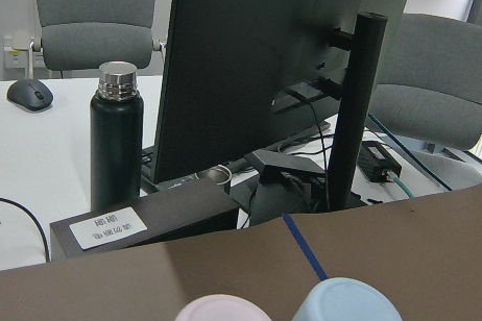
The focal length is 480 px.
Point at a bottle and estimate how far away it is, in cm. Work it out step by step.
Location: (116, 108)
Opposite edges: (91, 136), (141, 136)
Apparent span = 141 − 91 = 50 px
Actual span ≈ 6.5 cm
Depth = focal length × actual span / apparent span = 480 × 6.5 / 50 = 62.4 cm
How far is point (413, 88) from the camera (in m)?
1.68
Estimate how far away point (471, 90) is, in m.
1.61
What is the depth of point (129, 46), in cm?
187.6
